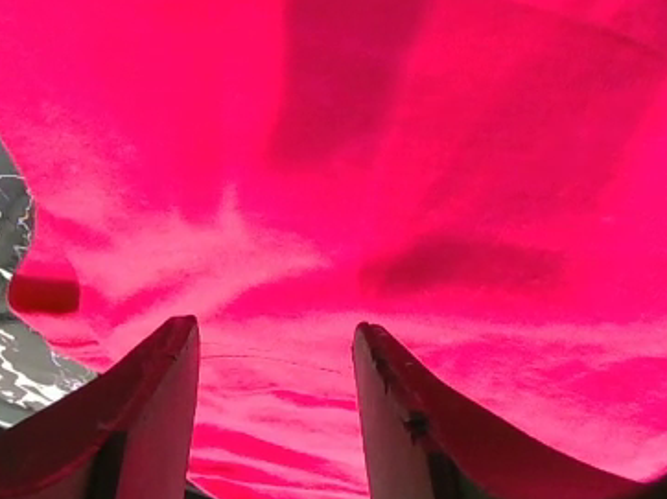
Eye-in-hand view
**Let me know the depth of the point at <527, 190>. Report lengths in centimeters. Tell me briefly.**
Looking through the camera, the point at <527, 190> is about 13.2cm away.

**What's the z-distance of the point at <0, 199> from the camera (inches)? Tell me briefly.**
The range from the camera to the point at <0, 199> is 7.6in.

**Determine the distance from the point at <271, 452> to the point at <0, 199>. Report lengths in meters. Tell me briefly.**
The distance of the point at <271, 452> from the point at <0, 199> is about 0.141m.

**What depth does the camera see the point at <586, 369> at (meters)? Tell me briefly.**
In this image, the depth of the point at <586, 369> is roughly 0.171m.

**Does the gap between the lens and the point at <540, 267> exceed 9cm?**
Yes

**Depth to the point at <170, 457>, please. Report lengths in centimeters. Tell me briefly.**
The depth of the point at <170, 457> is 11.3cm.

